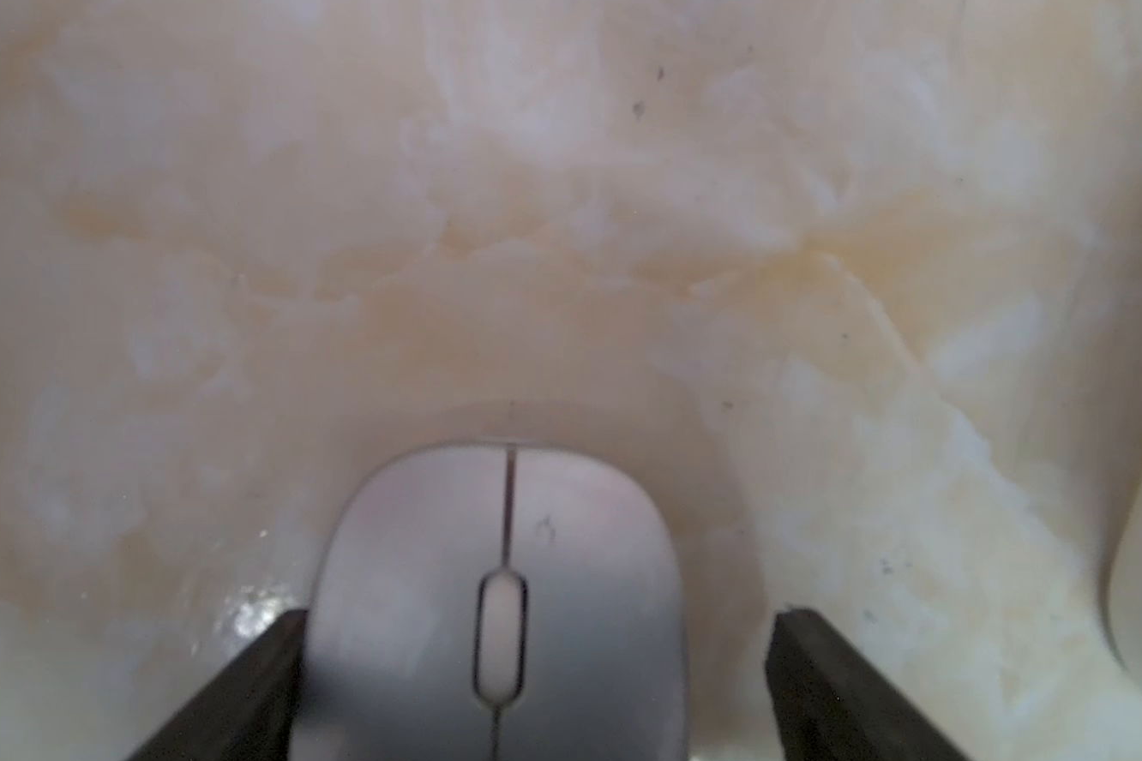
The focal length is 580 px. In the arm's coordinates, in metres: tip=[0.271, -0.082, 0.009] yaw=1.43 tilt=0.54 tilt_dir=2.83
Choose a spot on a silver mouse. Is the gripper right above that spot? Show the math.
Silver mouse: at (493, 649)
Spot straight below the gripper: (542, 645)
Error right in the picture ≈ -0.009 m
Error up in the picture ≈ 0.006 m
Picture right, in the arm's axes = (cos(yaw), sin(yaw)) = (cos(1.43), sin(1.43)) = (0.140, 0.990)
Picture up, in the arm's axes = (-sin(yaw), cos(yaw)) = (-0.990, 0.140)
Move = error right × picture right + error up × picture up = -0.009 × (0.140, 0.990) + 0.006 × (-0.990, 0.140) = (-0.007, -0.008) m
Target = tip + move = (0.271, -0.082) + (-0.007, -0.008) = (0.264, -0.090) m
Distance to move = √((-0.007)² + (-0.008)²) = 0.011 m
Lined up (within 0.02 m)? 0.011 < 0.02, so yes
